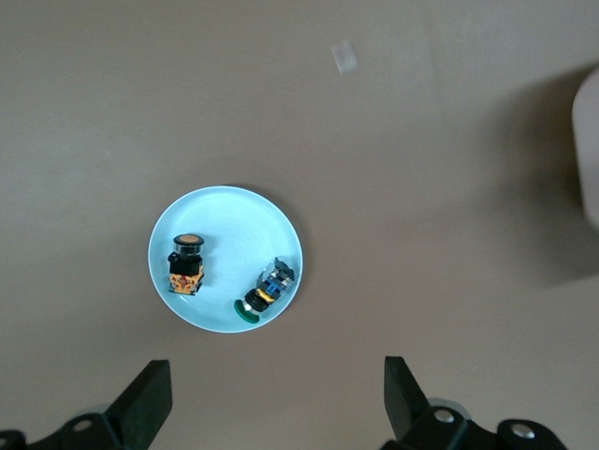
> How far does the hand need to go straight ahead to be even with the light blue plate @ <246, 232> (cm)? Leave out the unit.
28.3
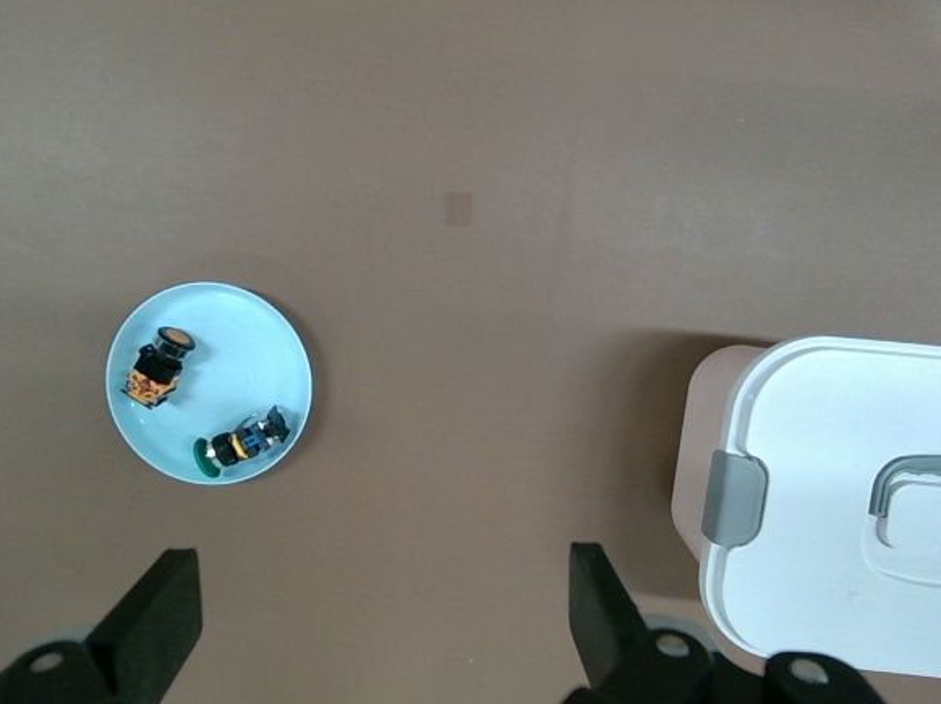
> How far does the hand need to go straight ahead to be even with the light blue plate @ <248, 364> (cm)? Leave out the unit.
41.1
